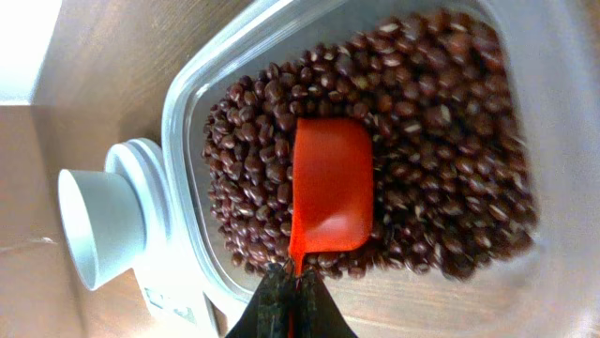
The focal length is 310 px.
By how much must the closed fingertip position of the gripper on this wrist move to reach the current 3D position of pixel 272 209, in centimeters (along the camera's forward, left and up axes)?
(4.2, 1.1, 1.6)

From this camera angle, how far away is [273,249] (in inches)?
5.53

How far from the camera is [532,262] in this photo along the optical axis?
11.9cm

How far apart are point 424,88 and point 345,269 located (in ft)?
0.238

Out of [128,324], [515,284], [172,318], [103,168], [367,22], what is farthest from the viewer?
[128,324]

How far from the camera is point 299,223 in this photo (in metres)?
0.095

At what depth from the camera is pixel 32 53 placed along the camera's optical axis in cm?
66.0

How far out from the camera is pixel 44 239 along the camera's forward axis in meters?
0.900

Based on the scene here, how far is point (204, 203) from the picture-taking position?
16.2 cm

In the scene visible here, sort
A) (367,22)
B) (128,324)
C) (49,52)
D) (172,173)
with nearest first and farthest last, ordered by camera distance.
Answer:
(367,22) < (172,173) < (128,324) < (49,52)

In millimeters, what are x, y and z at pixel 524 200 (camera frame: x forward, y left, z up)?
(87, -65, -9)

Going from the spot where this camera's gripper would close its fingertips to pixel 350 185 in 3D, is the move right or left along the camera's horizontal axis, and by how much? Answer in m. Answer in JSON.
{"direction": "right", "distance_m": 0.017}

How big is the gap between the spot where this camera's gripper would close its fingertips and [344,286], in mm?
103

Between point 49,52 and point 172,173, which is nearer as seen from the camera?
point 172,173

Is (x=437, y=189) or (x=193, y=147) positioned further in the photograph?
(x=193, y=147)

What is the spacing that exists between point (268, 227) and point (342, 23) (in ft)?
0.288

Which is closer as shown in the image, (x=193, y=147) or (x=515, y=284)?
(x=515, y=284)

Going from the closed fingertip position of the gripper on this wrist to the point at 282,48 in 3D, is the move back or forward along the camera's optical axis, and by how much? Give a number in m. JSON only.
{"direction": "forward", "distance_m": 0.018}

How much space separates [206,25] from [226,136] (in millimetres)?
142

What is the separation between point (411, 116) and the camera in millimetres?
101

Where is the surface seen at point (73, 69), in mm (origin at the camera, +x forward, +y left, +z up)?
(537, 399, 176)

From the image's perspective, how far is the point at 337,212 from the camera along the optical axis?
9.6cm

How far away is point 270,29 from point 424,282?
13.5cm

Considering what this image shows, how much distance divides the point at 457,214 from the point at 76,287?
1.107 m

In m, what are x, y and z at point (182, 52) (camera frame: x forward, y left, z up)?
(0.276, 0.105, 0.106)

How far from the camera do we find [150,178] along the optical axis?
0.284 metres

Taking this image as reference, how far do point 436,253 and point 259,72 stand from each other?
0.098 m
